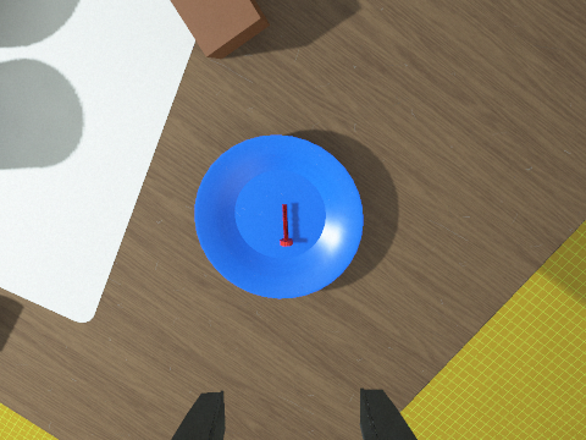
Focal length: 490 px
Find which of the bolt at pixel (286, 238) and the cube at pixel (221, 23) lies farther from the camera.
Answer: The bolt, I'd say.
If you measured straight from the bolt at pixel (286, 238) to the cube at pixel (221, 23) with a ruler, what would you get?
Answer: I'd say 19 centimetres.
Kindly provide the distance between the spot at (122, 131) and the plate at pixel (256, 219).
Answer: Approximately 15 centimetres.
Which is closer to where the photo was taken from, the spot at (444, 99) or the spot at (390, 326)?
Answer: The spot at (444, 99) is closer.
